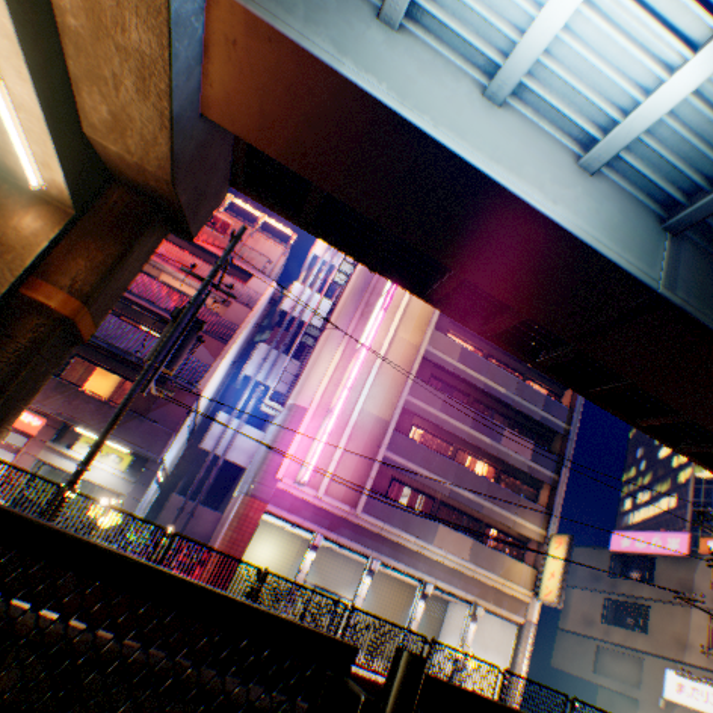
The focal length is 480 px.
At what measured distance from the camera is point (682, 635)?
83.9 feet

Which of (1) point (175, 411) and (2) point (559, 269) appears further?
(1) point (175, 411)

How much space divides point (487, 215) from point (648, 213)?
275 cm

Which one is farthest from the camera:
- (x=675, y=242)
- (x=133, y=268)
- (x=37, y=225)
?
(x=133, y=268)

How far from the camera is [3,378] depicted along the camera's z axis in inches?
325

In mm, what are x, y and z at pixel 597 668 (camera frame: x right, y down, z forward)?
(15565, 20099, 29692)

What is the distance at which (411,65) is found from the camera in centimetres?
657

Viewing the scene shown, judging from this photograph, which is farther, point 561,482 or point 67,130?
point 561,482

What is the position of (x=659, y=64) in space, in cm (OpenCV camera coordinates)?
(383, -368, 585)

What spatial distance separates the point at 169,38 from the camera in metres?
5.71

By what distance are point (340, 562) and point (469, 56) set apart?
27.5 metres

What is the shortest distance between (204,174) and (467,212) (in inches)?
201

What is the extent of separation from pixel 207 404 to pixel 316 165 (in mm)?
22591

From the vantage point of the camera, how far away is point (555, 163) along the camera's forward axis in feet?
22.9

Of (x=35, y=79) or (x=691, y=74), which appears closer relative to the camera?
(x=691, y=74)

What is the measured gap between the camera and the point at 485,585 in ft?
76.2

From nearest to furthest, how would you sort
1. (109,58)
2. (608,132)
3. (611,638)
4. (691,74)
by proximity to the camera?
1. (691,74)
2. (109,58)
3. (608,132)
4. (611,638)

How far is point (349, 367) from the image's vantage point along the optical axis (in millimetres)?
23436

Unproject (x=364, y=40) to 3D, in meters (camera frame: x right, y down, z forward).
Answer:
(0.13, -4.15, 6.41)

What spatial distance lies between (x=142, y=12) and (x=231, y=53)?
1229mm

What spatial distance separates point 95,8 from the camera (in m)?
5.80

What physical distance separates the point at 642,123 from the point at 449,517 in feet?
73.6

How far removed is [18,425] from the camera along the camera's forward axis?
64.0ft
